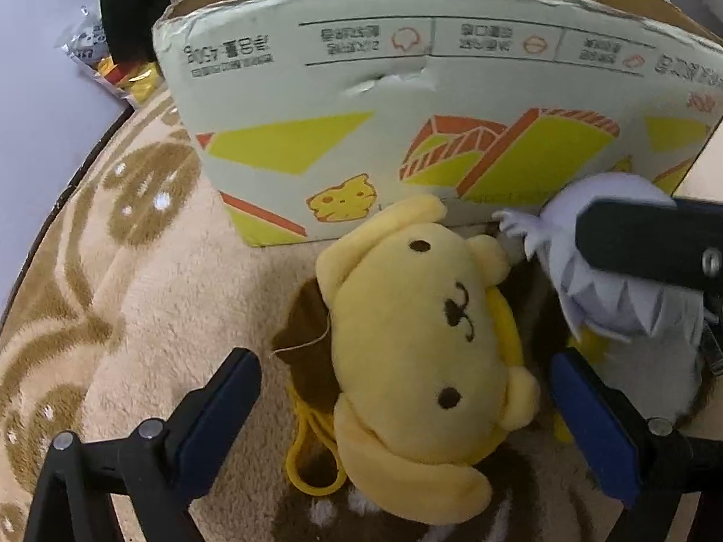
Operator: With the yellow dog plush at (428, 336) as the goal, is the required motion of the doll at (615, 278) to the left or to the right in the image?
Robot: Left
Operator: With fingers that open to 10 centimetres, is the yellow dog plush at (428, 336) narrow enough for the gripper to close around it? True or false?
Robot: True
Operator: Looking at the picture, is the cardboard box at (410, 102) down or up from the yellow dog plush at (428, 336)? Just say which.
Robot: Up
